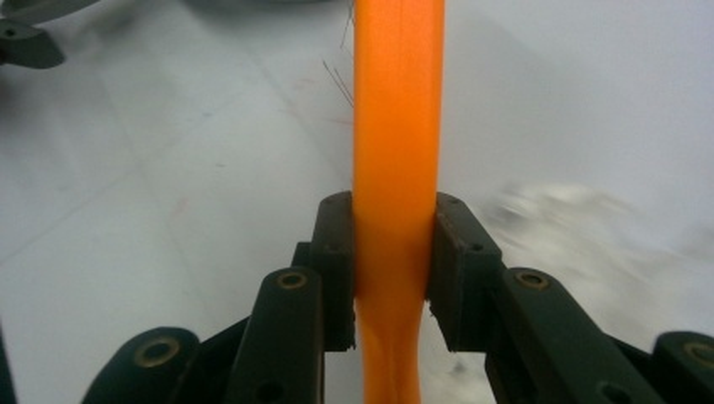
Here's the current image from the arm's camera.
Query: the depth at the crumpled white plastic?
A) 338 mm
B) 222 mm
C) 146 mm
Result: C)
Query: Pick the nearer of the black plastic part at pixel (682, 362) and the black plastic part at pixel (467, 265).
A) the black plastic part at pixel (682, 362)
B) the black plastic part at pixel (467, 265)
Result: A)
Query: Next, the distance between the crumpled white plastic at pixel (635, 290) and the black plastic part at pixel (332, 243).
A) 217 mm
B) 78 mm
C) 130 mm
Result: C)
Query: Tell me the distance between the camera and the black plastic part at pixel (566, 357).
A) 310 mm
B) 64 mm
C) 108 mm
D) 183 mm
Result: B)
